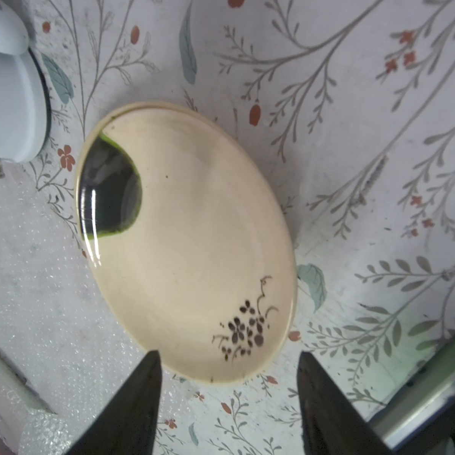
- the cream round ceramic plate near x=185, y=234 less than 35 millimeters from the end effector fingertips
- no
